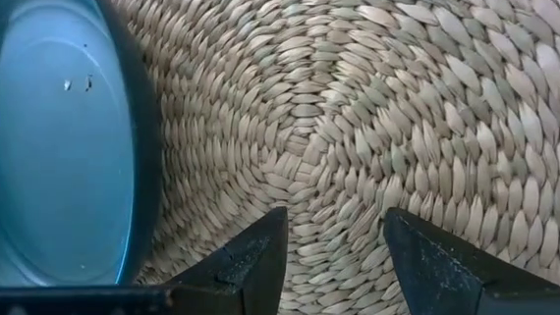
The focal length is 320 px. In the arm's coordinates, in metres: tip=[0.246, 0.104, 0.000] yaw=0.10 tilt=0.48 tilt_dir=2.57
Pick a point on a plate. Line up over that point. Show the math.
Plate: at (52, 132)
Where the gripper would land: (350, 212)
Gap right in the image ≈ -0.175 m
Gap up in the image ≈ 0.035 m
Image right, in the arm's axes = (cos(yaw), sin(yaw)) = (cos(0.10), sin(0.10)) = (0.995, 0.100)
Image up, in the arm's axes = (-sin(yaw), cos(yaw)) = (-0.100, 0.995)
Move = gap right * image right + gap up * image up = -0.175 * (0.995, 0.100) + 0.035 * (-0.100, 0.995) = (-0.178, 0.017) m
Goal = tip + move = (0.246, 0.104) + (-0.178, 0.017) = (0.068, 0.121) m
Length of the move = sqrt((-0.178)^2 + 0.017^2) = 0.179 m
Lined up before the move (within 0.02 m)? 0.179 >= 0.02, so no
